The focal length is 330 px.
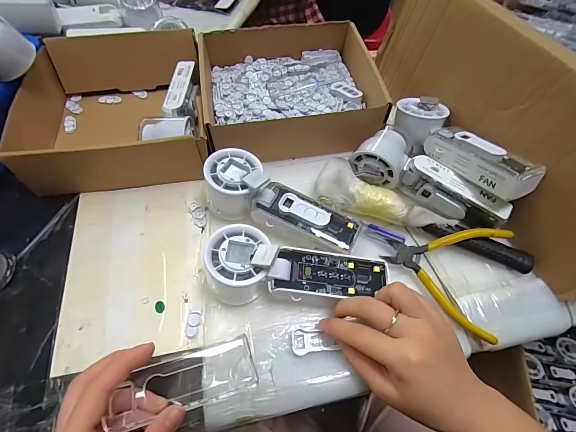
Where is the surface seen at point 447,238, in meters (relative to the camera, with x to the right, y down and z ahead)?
(0.161, 0.023, 0.327)

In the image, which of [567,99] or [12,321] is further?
[12,321]

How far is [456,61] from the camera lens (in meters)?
0.362

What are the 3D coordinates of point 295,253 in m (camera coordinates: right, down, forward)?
(0.007, 0.035, 0.301)

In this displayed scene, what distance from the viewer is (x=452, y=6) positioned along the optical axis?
0.350 metres

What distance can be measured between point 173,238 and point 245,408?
18.0 cm

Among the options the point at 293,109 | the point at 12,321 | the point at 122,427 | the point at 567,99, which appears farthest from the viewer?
the point at 293,109

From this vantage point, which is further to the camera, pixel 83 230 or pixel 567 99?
pixel 83 230

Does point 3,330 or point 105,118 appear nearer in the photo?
point 3,330

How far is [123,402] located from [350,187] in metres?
0.273

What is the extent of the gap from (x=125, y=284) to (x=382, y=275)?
0.249 m

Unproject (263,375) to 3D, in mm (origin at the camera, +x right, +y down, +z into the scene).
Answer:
(-20, 133, 272)

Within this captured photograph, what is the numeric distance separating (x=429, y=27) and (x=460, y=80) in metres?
0.078

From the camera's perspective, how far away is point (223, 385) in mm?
273

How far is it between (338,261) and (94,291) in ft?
0.787

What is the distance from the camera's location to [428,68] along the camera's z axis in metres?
0.397

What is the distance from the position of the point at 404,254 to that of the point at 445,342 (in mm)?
97

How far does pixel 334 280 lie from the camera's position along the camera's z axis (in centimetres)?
29.1

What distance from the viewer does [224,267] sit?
267 millimetres

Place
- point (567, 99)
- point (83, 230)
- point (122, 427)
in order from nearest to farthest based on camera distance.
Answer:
1. point (122, 427)
2. point (567, 99)
3. point (83, 230)

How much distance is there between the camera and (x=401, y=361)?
22.7cm

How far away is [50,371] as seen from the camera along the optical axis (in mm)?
280

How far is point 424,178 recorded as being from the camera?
1.120 feet
